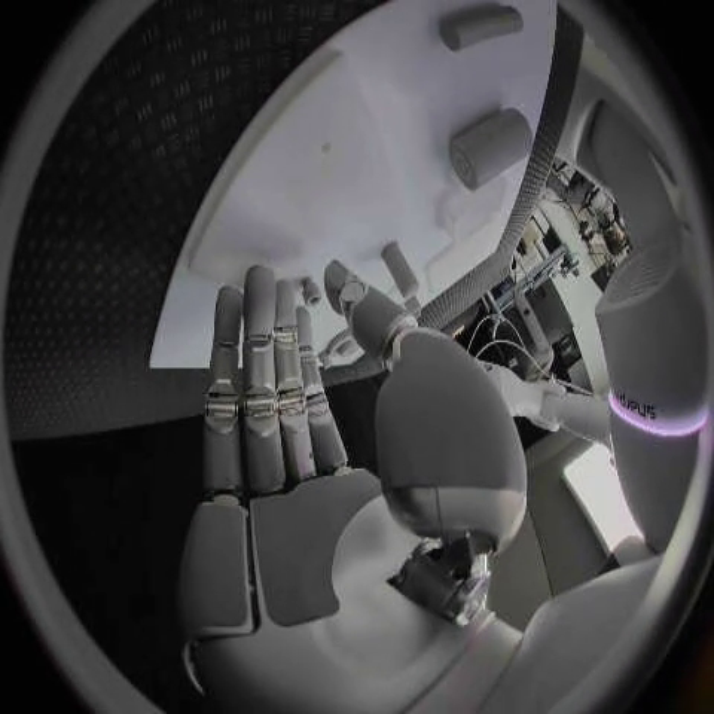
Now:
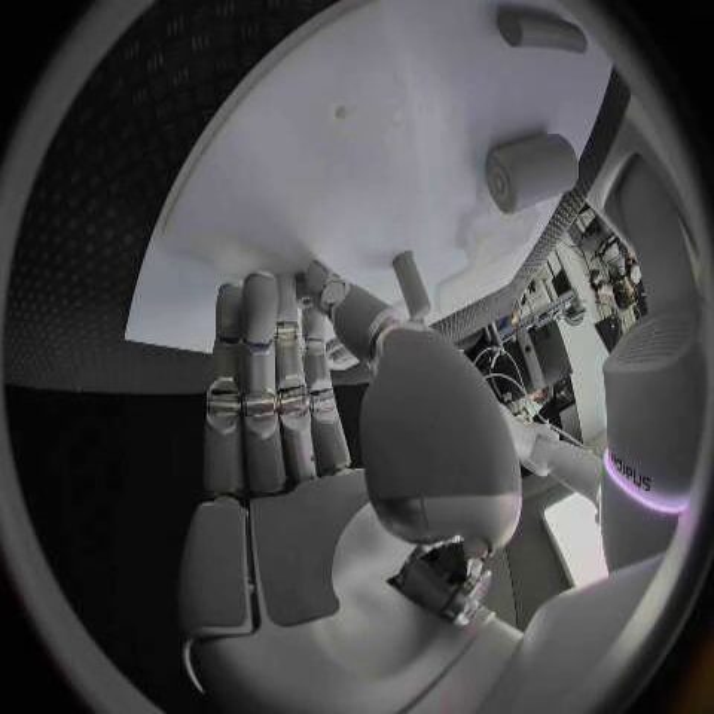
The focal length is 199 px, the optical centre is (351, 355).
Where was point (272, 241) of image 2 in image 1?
[280, 256]
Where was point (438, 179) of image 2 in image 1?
[409, 176]
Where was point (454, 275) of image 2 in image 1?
[440, 254]
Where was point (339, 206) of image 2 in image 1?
[331, 216]
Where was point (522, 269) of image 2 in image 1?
[505, 235]
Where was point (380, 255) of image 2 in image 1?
[369, 250]
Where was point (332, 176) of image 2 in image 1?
[323, 194]
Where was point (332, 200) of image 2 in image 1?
[325, 213]
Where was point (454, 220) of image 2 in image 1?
[430, 206]
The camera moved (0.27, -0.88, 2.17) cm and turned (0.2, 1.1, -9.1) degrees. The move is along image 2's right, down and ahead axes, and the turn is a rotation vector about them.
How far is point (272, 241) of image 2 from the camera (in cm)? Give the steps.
In image 1: (280, 256)
Lens distortion: too large to triangulate
Estimated depth ≈ 9.5 cm
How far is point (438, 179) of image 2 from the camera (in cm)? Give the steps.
In image 1: (409, 176)
Lens distortion: too large to triangulate
Estimated depth ≈ 9.3 cm
